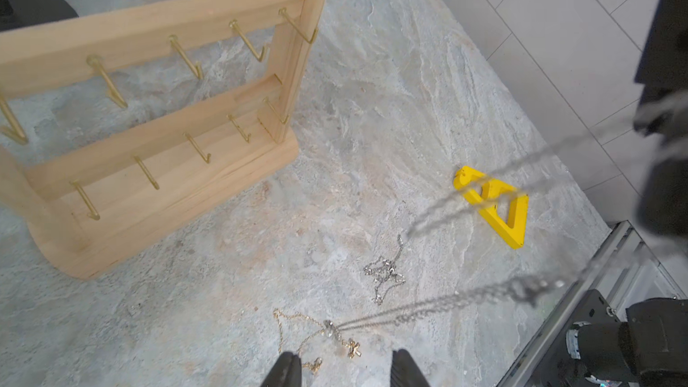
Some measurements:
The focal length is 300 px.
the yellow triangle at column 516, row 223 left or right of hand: Right.
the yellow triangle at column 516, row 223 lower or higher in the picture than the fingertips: Higher.
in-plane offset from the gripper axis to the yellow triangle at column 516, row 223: 24.9 cm right, 15.2 cm down.
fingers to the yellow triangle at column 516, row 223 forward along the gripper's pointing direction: 30.8 cm.
